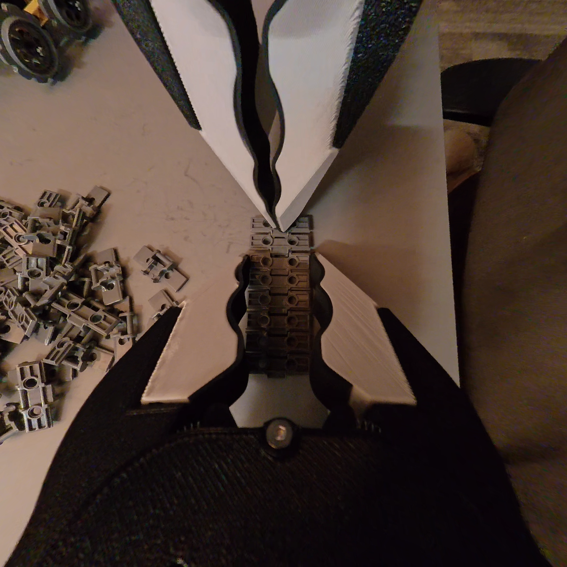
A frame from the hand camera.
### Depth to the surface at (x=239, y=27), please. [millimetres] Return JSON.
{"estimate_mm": 72}

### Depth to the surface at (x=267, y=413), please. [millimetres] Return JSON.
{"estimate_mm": 134}

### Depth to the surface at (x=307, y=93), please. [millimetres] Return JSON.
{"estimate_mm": 77}

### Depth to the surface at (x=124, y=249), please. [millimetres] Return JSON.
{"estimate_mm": 159}

